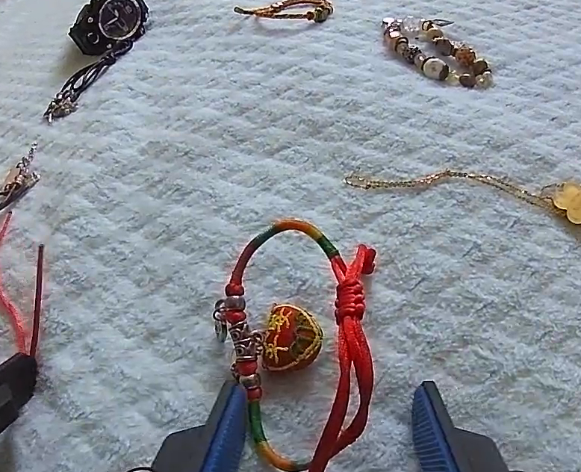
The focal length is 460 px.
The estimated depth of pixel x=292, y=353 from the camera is 13 cm.
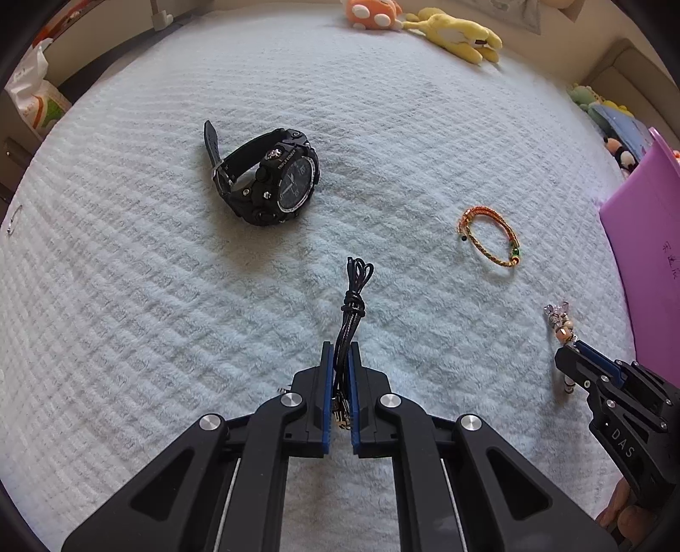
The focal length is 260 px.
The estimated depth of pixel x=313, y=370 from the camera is 10 cm.
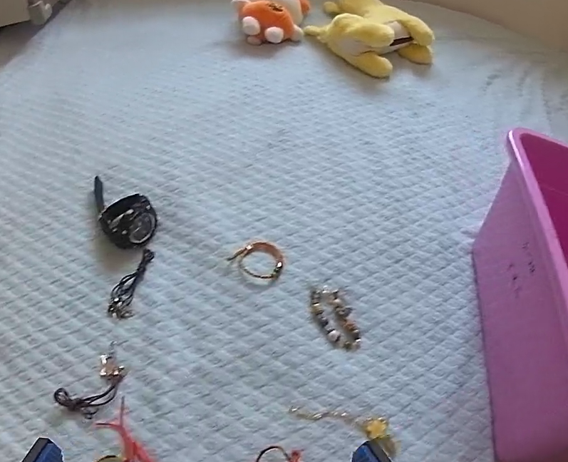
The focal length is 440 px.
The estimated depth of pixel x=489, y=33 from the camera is 110 cm.
